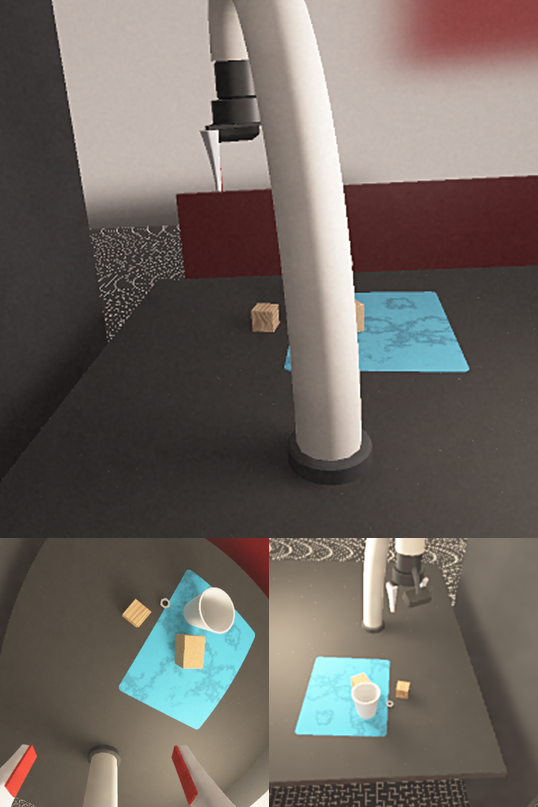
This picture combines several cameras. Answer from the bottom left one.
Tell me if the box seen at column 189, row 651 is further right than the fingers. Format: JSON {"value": true}
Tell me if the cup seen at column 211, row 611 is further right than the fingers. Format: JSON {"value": true}
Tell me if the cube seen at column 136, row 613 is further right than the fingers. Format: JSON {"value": true}
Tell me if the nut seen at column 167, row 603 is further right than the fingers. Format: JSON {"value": true}
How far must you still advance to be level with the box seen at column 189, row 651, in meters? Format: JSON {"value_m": 0.209}
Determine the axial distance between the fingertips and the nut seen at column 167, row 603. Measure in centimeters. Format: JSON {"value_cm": 25.0}
